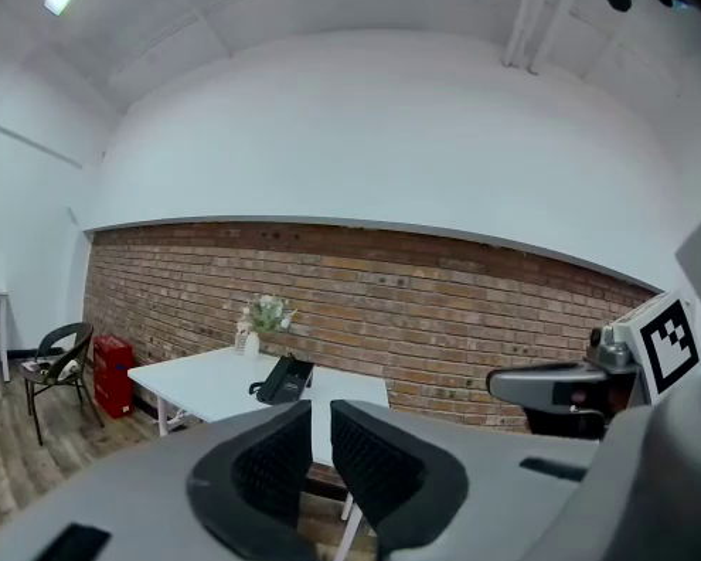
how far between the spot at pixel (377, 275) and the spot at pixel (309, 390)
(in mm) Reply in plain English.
I get 580 mm.

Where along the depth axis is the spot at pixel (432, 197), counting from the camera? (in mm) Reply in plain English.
About 886 mm.

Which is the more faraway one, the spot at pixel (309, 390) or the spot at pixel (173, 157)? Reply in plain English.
The spot at pixel (173, 157) is the farther one.

